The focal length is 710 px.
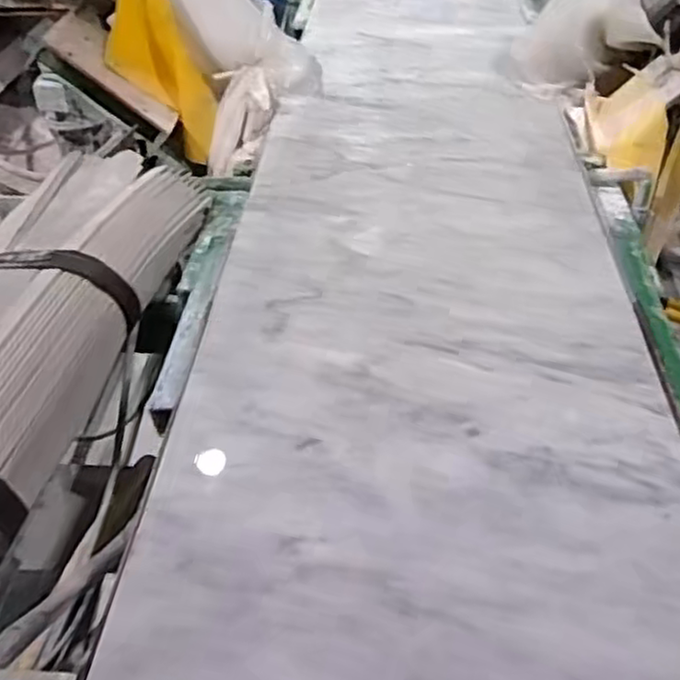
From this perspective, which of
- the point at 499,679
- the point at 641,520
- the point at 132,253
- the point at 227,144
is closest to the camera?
the point at 499,679

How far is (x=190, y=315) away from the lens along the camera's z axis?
1.022 metres

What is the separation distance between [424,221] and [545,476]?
47.4 cm

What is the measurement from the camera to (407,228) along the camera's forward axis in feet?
3.587

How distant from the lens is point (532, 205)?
113.2 cm

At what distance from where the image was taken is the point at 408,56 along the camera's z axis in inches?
69.13

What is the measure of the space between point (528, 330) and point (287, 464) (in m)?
0.385

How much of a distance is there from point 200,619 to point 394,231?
629 mm

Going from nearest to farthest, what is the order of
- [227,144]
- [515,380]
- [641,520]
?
[641,520] → [515,380] → [227,144]

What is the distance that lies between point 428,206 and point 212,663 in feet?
2.421

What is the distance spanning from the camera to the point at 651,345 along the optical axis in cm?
91.7

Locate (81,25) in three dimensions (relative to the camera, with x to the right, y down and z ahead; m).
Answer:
(-0.523, -0.642, 1.384)

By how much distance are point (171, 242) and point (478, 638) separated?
0.850m

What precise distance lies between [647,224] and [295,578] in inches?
40.53

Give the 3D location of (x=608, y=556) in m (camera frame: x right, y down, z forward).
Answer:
(0.268, 0.212, 0.723)

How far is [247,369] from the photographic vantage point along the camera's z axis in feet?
3.025

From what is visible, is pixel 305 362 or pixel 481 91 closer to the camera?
pixel 305 362

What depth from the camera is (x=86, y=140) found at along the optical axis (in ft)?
6.713

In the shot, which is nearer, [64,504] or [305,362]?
[305,362]

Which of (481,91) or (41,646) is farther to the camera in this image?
(481,91)

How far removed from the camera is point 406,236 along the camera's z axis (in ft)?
3.537

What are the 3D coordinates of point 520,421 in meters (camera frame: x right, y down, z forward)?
(0.212, 0.092, 0.836)

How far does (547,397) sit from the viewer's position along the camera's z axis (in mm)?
866
